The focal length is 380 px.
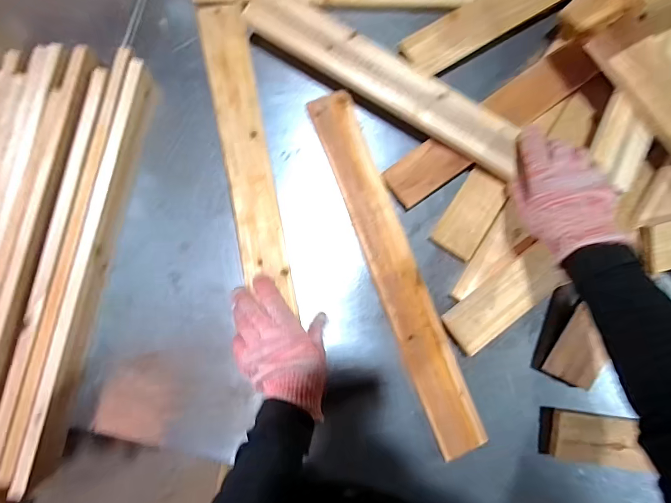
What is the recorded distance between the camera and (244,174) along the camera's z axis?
491 mm

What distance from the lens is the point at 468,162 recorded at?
1.649ft

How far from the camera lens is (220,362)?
0.485m

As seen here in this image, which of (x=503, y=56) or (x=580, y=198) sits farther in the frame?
(x=503, y=56)

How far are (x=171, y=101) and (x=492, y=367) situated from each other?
21.95 inches

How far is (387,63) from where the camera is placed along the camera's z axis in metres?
0.487

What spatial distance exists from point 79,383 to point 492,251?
0.543 meters

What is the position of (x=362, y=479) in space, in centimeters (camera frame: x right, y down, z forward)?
(3.2, 27.4, 45.1)

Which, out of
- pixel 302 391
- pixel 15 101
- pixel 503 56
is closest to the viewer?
pixel 302 391

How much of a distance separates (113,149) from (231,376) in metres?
0.308

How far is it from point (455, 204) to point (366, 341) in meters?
0.218

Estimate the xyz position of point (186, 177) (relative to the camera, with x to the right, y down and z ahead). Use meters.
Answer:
(-0.199, -0.099, 0.509)

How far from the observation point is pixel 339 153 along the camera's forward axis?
49.8cm

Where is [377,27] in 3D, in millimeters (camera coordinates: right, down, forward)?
(58, -312, 535)

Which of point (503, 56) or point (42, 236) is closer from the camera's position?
point (42, 236)

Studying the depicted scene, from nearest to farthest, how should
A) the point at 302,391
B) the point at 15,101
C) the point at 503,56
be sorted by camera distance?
the point at 302,391 → the point at 15,101 → the point at 503,56

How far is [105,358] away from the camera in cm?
47.2

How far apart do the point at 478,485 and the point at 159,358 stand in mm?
435

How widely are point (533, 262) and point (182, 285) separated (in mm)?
452

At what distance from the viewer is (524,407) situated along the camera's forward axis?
0.490 meters

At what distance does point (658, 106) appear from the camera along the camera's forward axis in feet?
1.498

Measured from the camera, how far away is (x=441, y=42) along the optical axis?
1.676ft
